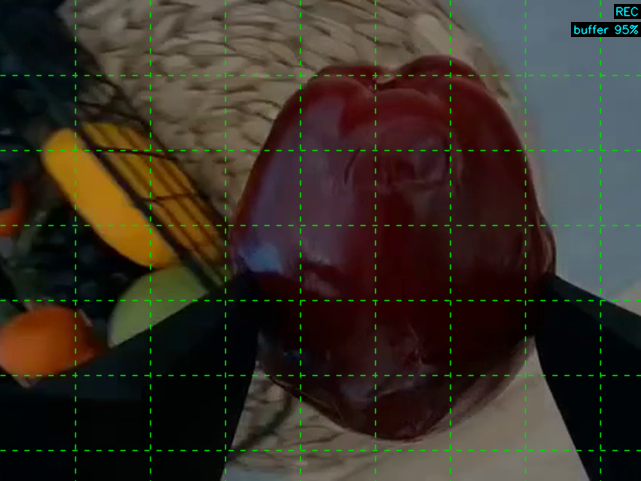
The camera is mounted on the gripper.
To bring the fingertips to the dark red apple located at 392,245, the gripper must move 0.4 cm left, 2.1 cm up and 1.6 cm back.
